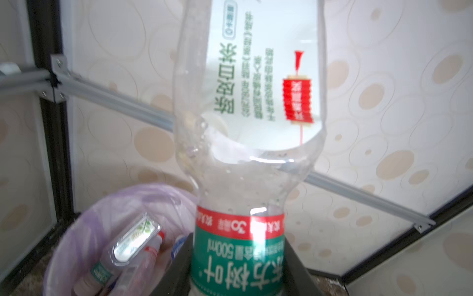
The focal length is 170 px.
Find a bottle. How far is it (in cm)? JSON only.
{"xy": [135, 276], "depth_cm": 33.0}
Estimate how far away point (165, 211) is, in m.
0.42
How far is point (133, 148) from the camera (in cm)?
45.3
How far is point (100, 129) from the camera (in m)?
0.42
